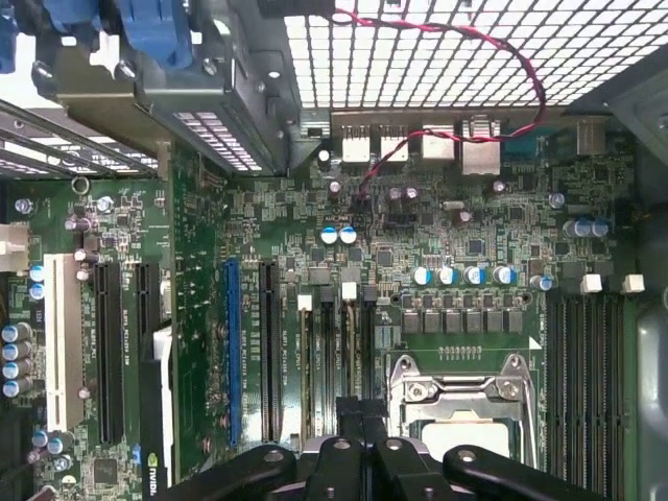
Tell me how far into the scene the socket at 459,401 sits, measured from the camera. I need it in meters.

0.204

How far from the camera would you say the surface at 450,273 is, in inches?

7.9

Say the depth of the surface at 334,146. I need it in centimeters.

20.0

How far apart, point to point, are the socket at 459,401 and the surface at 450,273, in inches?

2.5

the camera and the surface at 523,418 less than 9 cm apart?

no

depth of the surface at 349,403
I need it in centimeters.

15.6

